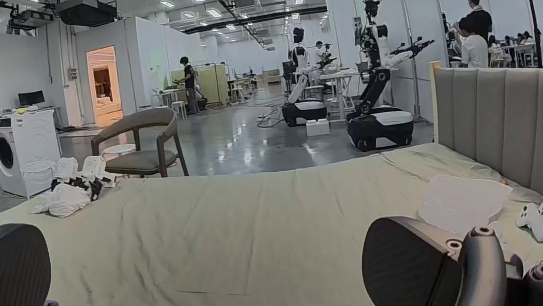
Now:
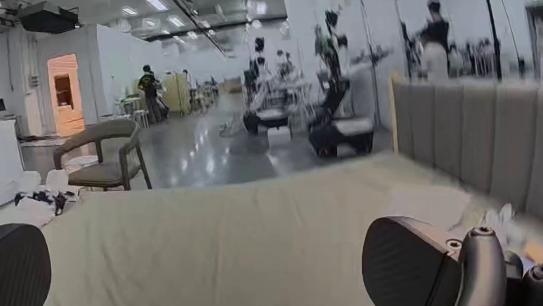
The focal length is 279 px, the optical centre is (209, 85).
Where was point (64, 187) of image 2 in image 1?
[101, 173]
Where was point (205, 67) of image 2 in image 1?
[244, 59]
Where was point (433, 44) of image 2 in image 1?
[474, 35]
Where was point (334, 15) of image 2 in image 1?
[373, 4]
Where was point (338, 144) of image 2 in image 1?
[377, 136]
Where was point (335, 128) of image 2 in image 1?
[374, 119]
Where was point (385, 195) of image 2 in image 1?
[423, 188]
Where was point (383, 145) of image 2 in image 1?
[423, 137]
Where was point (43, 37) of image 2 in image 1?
[82, 30]
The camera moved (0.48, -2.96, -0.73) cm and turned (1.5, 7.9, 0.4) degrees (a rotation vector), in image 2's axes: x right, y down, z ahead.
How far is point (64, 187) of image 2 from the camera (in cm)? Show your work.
Same point in image 1: (101, 173)
Lens distortion: too large to triangulate
Estimated depth ~ 117.7 cm
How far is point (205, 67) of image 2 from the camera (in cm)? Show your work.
Same point in image 1: (244, 59)
Lens distortion: small
With the camera's turn undone = (244, 59) rotated by (-1.5, -7.9, -0.4) degrees = (205, 66)
Shift in y = 66 - 67 = -1 px, too small to triangulate
Estimated depth ~ 843.7 cm
